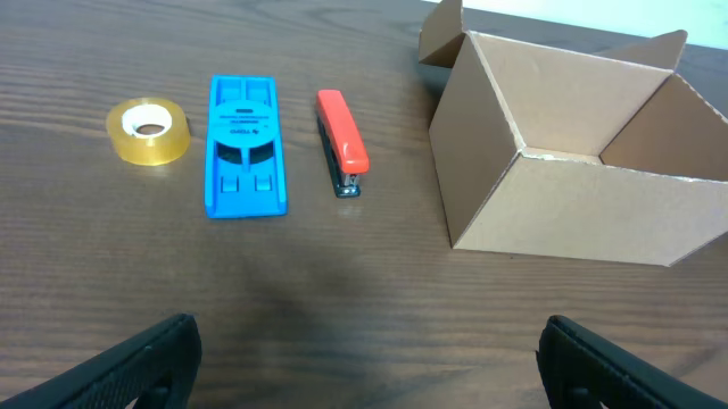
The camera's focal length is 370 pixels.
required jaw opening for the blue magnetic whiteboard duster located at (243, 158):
0.05 m.
